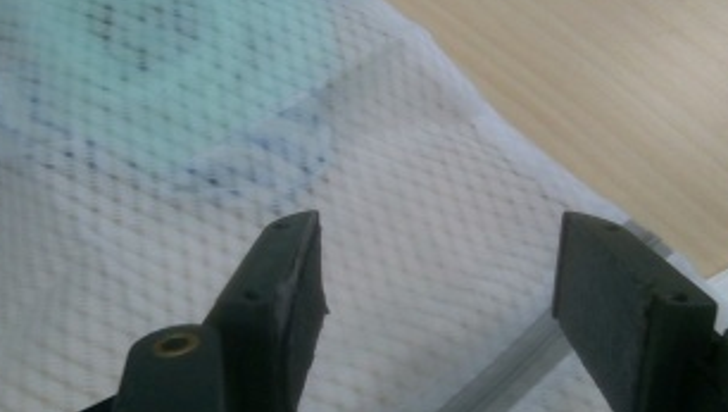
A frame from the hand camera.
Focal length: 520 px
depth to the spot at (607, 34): 22.7 cm
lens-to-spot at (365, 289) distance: 17.4 cm
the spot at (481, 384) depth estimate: 15.9 cm
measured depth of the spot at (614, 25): 23.0 cm
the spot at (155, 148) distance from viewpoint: 18.7 cm
